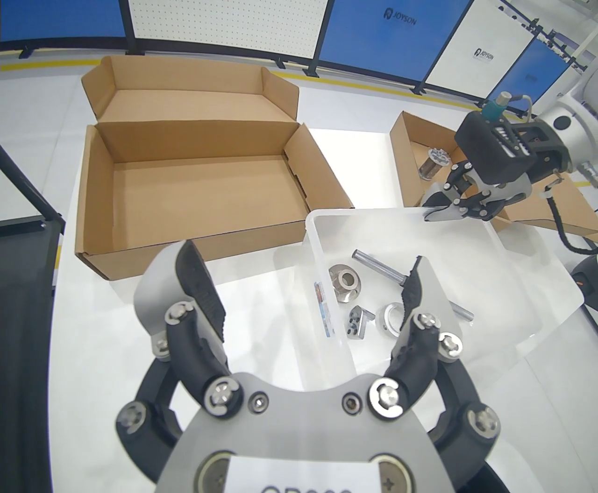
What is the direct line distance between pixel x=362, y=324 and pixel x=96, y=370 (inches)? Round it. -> Just about 12 inches.
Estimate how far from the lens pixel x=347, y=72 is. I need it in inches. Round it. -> I'd say 77 inches.
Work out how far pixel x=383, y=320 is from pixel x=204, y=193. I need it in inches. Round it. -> 13 inches or so.
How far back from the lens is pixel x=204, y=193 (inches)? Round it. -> Its depth is about 14 inches.
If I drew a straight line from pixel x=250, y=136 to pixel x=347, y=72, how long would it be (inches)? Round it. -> Best guess: 85 inches.
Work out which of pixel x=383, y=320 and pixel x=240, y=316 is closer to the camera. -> Pixel x=240, y=316.
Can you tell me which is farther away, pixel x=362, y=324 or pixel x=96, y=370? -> I'd go with pixel x=362, y=324.
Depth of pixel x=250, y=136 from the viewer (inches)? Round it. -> Close to 16 inches.
